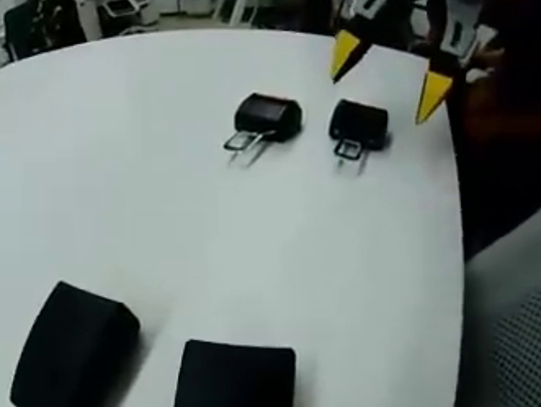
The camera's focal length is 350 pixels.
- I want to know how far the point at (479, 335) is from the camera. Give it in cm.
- 17.4 cm
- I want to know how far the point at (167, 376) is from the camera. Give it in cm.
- 15.5 cm
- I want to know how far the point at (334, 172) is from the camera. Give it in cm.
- 27.4 cm
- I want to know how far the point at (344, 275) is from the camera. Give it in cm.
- 20.2 cm
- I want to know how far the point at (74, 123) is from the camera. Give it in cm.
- 37.0 cm
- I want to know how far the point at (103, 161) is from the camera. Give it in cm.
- 30.0 cm
